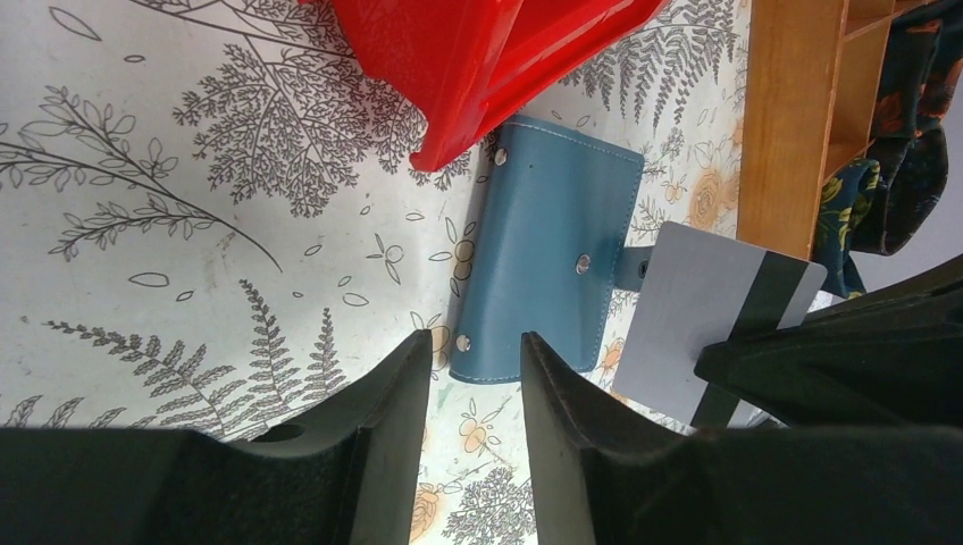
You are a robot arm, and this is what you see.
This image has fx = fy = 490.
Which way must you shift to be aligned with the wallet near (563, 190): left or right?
Right
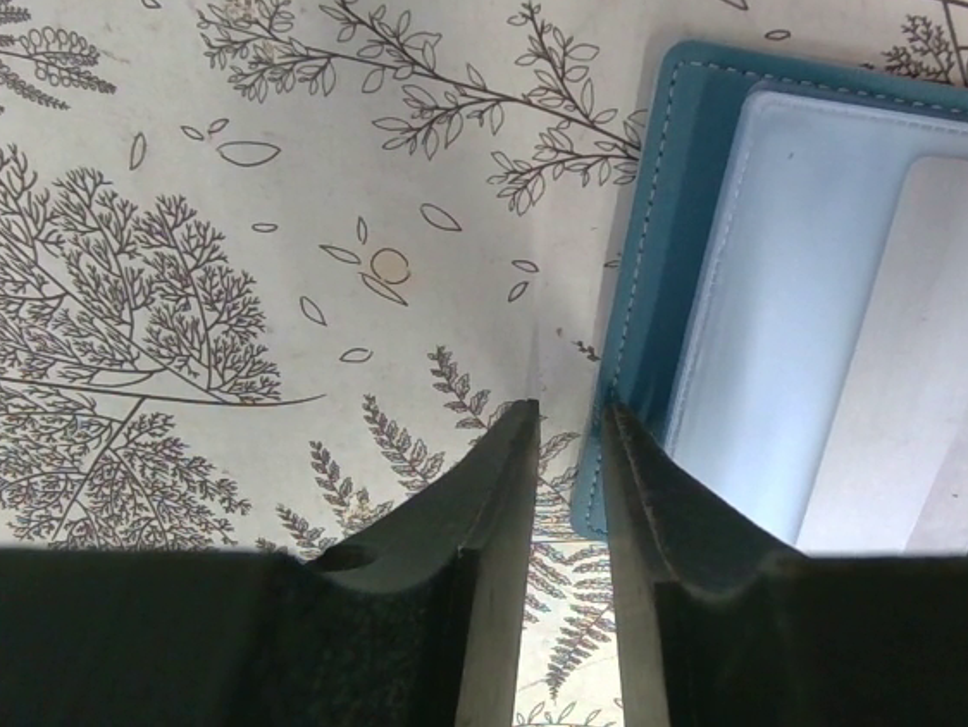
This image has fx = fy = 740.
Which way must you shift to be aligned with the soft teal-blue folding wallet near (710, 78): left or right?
Right
